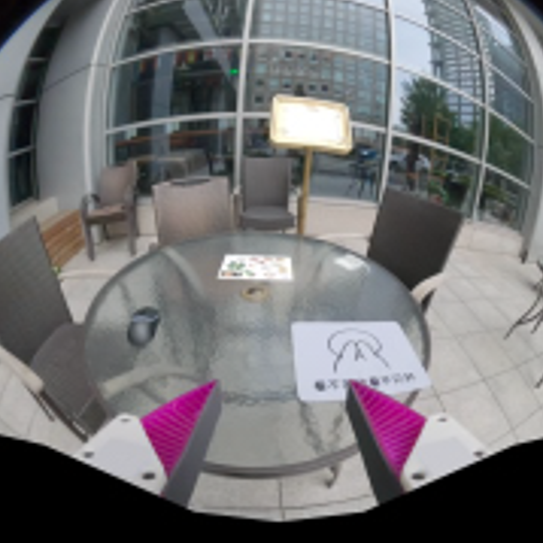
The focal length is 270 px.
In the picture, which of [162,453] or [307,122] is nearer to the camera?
[162,453]

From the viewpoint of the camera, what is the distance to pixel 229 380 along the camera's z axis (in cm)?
44.1

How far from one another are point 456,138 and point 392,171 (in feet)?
4.038

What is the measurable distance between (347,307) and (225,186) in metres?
1.286

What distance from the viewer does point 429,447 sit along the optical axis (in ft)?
0.222

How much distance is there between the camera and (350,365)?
18.63 inches

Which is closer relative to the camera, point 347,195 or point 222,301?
point 222,301

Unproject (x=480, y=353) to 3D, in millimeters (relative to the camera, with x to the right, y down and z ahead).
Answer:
(1581, 605, 1457)

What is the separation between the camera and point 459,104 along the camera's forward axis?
2.390m

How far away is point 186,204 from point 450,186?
3.551 meters

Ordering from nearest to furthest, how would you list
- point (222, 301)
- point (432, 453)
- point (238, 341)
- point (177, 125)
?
point (432, 453) → point (238, 341) → point (222, 301) → point (177, 125)

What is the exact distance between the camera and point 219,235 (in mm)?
1035

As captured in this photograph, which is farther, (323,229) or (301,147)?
(323,229)

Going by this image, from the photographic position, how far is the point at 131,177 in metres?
2.670

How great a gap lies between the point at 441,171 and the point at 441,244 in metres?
2.666

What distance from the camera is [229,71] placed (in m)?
2.429

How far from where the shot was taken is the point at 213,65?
2.381 meters

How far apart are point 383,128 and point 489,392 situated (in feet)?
9.774

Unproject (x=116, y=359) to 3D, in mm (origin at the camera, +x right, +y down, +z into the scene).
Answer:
(-320, 177, 456)

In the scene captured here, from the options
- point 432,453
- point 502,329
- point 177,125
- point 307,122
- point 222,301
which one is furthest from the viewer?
point 177,125

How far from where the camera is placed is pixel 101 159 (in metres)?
2.598

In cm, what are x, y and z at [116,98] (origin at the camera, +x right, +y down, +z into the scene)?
(-206.8, -231.3, 245.4)

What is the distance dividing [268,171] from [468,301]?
8.115 ft
